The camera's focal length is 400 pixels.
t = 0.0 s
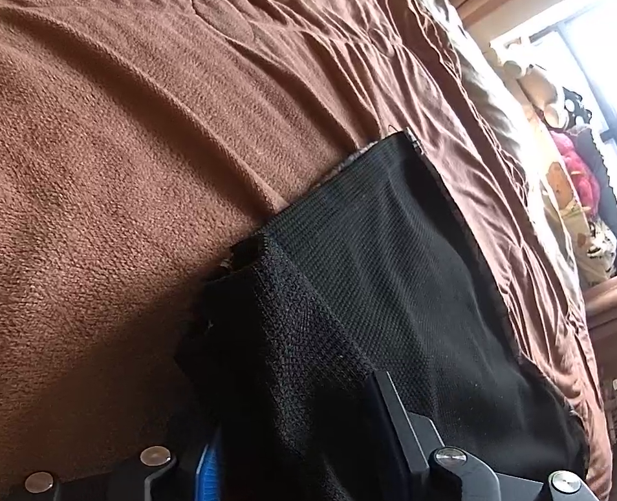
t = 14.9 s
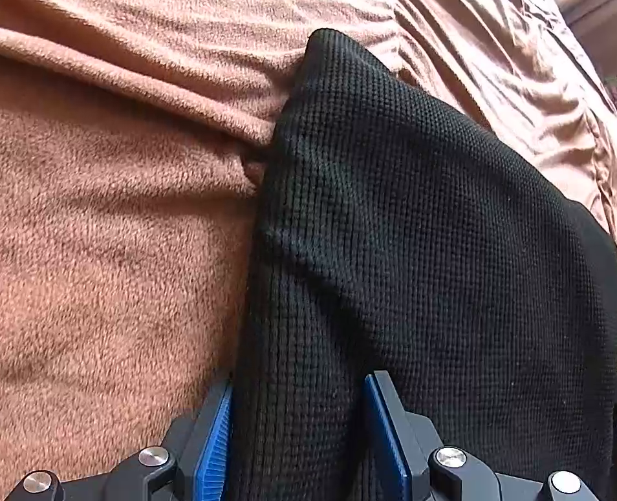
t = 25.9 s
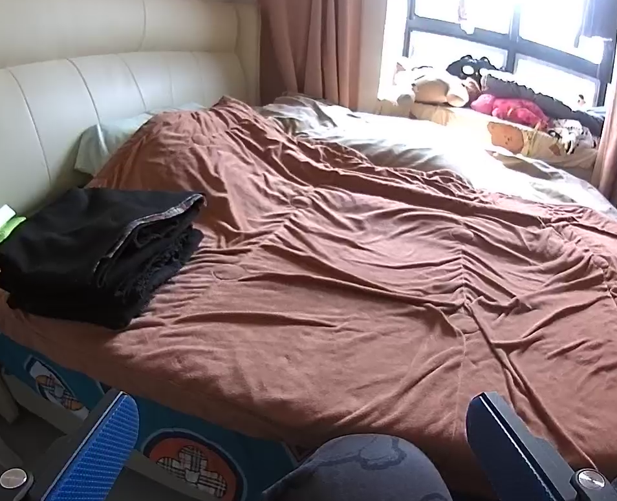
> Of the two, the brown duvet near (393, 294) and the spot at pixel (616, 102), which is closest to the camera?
brown duvet near (393, 294)
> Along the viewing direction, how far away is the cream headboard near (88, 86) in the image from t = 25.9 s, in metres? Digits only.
0.901
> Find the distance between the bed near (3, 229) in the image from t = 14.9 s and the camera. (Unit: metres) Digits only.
0.090
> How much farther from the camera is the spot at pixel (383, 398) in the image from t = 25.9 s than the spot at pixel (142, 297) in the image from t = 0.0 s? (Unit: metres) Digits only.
0.307
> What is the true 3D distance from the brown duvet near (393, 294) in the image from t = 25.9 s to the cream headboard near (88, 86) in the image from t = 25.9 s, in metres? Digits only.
0.940
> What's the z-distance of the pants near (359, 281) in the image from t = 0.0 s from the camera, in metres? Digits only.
0.194
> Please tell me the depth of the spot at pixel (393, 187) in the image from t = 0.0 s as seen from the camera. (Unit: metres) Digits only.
0.272
